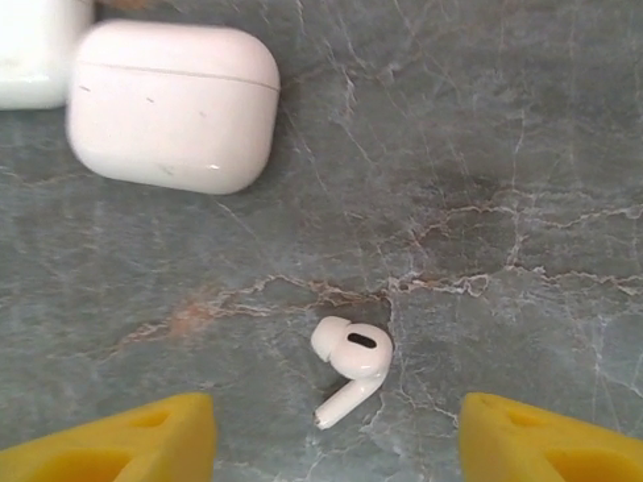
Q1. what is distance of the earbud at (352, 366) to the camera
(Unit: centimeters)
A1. 13.4

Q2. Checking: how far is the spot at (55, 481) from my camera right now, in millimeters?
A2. 70

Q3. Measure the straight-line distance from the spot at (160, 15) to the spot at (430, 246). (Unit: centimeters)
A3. 10.7

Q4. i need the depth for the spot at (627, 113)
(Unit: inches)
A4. 5.0

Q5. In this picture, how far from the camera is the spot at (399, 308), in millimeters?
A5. 144

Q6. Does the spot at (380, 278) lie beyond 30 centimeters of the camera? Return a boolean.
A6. False

